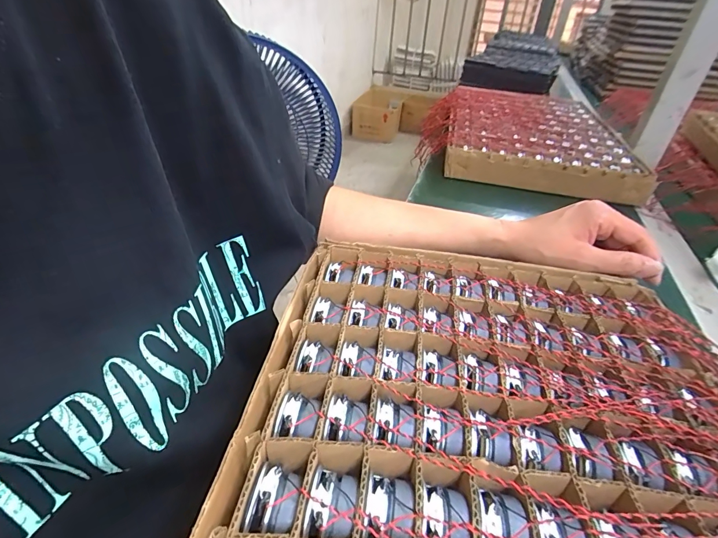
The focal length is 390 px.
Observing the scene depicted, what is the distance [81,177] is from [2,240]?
0.129 feet

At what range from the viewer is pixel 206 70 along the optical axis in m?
0.22

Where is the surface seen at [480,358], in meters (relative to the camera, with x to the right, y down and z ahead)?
(0.079, 0.058, 0.252)

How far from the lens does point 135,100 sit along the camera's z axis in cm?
18.4

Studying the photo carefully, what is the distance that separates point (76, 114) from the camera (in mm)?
165

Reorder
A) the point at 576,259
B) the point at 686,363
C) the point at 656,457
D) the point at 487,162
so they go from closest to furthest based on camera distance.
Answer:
the point at 656,457
the point at 686,363
the point at 576,259
the point at 487,162

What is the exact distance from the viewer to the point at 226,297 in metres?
0.28

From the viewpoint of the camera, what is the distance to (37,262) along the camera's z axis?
15.7 centimetres

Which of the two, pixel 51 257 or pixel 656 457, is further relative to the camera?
pixel 656 457

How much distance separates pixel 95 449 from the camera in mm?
169

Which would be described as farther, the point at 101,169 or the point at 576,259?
the point at 576,259

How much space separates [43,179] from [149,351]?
88 mm

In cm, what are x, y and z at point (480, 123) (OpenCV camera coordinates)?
(21.8, -26.0, 69.0)

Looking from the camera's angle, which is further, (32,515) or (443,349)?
(443,349)

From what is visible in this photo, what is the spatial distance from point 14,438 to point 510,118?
807 mm

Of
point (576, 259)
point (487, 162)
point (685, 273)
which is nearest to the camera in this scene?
point (576, 259)

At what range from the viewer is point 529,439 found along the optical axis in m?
0.20

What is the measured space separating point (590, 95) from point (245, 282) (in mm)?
1357

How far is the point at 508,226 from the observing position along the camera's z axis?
0.36 metres

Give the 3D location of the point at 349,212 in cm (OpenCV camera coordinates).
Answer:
(-1.0, -5.6, 38.6)

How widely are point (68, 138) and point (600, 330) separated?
33.1 centimetres

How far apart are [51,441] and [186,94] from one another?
177mm

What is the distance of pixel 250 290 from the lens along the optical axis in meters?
0.28
